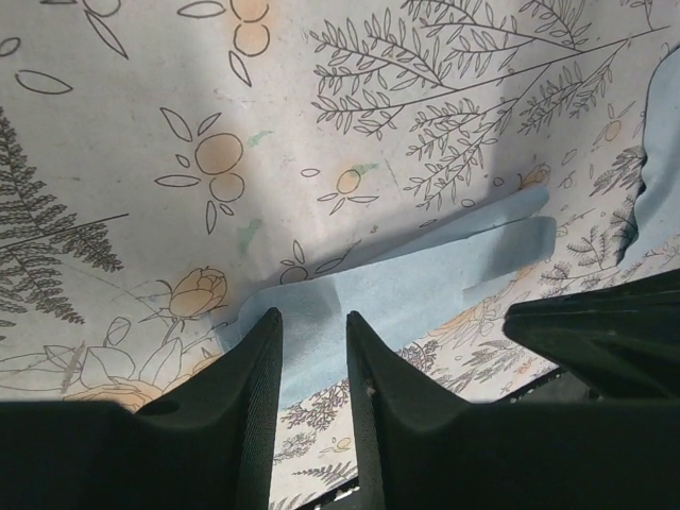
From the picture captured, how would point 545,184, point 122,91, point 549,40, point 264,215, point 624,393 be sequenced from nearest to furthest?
point 122,91, point 264,215, point 549,40, point 624,393, point 545,184

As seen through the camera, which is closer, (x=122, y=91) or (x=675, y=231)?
(x=122, y=91)

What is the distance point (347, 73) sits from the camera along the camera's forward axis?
0.411 ft

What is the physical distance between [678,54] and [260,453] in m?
0.23

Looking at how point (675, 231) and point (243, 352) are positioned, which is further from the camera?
point (675, 231)

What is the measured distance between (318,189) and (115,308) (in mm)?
68

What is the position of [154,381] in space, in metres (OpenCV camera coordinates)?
(-0.061, 0.042, 0.146)

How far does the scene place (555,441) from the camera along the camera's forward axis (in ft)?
0.11

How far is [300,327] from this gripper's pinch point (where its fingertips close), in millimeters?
16

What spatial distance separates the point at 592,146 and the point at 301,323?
0.480 ft

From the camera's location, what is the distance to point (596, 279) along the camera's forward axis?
26.9 cm

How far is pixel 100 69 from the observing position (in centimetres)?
9.6

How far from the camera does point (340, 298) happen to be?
16.6 cm

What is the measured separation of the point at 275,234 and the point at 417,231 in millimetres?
58

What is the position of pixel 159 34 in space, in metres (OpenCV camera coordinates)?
(-0.039, -0.048, 0.098)

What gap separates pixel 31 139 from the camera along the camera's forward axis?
0.314 ft

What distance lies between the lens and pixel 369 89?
0.13m

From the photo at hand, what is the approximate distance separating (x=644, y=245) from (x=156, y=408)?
29.1cm

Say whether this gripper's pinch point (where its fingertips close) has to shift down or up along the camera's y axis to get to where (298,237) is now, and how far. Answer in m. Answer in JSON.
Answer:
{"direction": "up", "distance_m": 0.026}

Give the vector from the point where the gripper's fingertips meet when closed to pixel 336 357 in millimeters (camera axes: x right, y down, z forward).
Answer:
(6, 20, 32)

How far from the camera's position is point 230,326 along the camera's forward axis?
150 mm

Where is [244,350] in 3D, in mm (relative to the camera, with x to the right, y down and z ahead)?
(-22, 22, 105)

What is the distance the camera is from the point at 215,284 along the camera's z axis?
0.455ft

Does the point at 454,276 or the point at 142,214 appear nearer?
the point at 142,214

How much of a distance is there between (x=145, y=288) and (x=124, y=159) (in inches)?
1.51

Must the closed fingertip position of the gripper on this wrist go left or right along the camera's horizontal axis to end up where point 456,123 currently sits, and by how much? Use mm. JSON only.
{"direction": "right", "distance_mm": 47}

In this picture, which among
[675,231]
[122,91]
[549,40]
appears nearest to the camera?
[122,91]
